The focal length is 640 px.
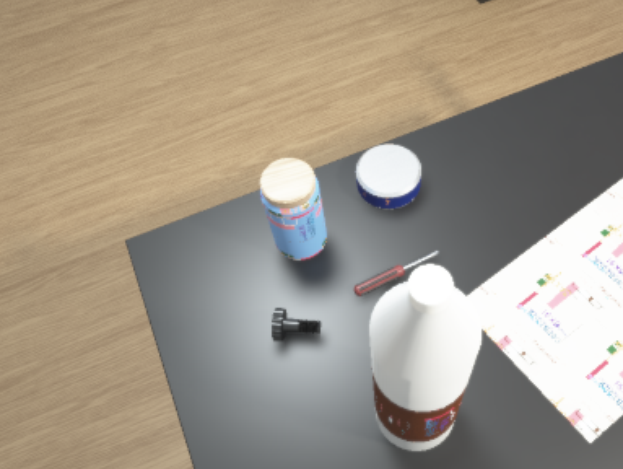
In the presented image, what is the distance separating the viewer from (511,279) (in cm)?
75.9

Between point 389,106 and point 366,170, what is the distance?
106.4 centimetres

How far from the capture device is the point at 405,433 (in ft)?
2.011

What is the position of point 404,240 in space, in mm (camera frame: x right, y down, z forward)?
(118, 7, 804)

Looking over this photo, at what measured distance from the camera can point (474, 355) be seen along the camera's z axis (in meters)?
0.476

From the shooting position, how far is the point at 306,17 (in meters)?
2.063

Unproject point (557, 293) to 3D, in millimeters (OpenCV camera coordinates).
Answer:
(294, 71, 742)

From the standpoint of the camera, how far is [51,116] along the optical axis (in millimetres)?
1949

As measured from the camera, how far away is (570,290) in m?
0.743

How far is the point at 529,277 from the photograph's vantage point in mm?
757

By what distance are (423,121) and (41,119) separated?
1.114m

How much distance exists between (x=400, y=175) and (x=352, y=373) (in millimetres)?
261

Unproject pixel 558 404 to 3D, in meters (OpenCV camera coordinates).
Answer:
(0.271, 0.186, 0.675)

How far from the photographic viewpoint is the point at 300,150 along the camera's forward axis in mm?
1788

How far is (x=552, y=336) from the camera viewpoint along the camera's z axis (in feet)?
2.350

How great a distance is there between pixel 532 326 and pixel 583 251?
0.406 feet
